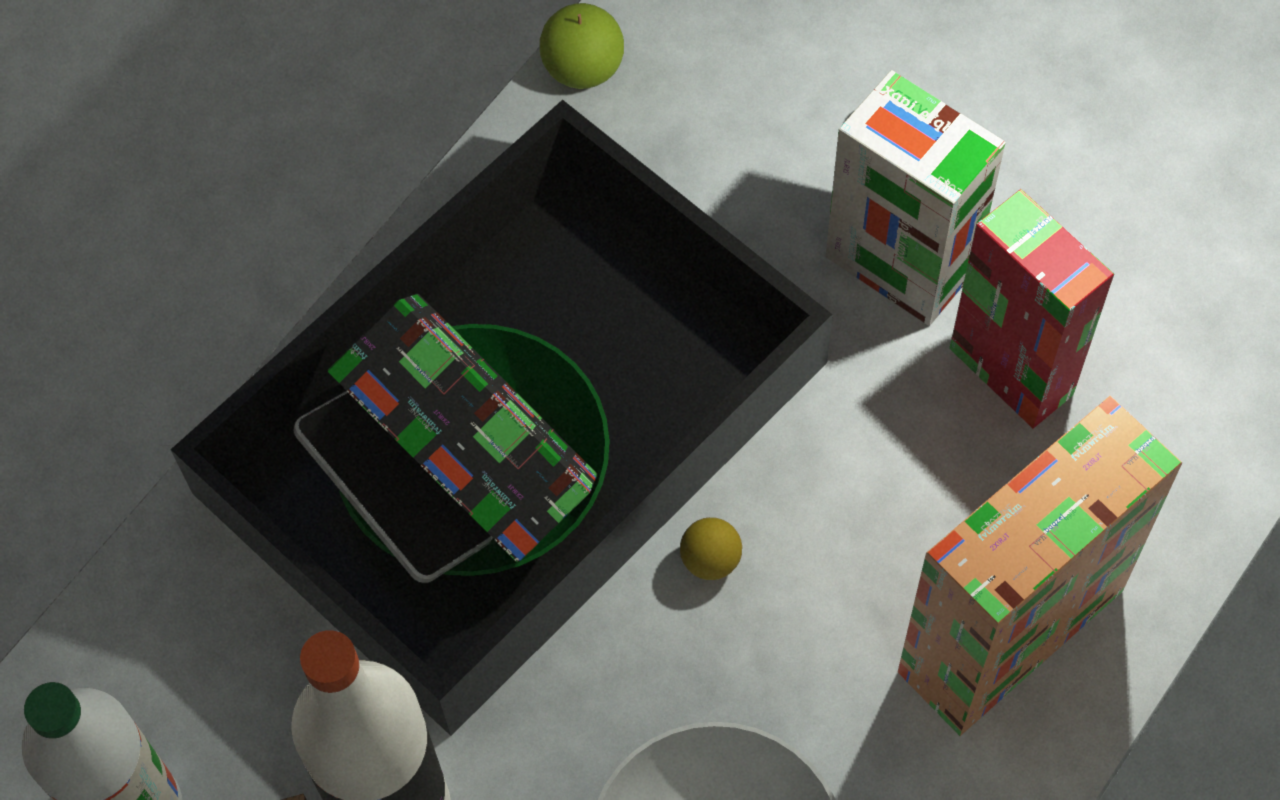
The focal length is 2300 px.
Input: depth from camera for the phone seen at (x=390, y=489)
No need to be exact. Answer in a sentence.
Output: From where the picture was taken, the phone seen at (x=390, y=489) is about 1.5 metres away.
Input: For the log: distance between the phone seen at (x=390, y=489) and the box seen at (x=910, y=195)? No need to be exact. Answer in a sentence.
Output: The distance separating the phone seen at (x=390, y=489) and the box seen at (x=910, y=195) is roughly 0.4 metres.
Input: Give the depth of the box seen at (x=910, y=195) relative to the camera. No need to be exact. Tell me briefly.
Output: The box seen at (x=910, y=195) sits 1.5 metres from the camera.
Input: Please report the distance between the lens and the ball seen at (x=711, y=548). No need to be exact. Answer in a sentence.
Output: Along the camera's viewing axis, the ball seen at (x=711, y=548) is 1.5 metres out.
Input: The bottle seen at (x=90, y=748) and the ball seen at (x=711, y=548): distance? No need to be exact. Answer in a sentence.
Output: The direct distance between the bottle seen at (x=90, y=748) and the ball seen at (x=711, y=548) works out to 0.4 metres.
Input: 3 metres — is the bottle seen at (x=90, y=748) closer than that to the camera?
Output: Yep
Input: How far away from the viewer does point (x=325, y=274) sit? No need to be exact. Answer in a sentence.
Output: From the look of it, point (x=325, y=274) is 2.7 metres from the camera.
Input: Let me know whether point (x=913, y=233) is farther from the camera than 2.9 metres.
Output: Nope
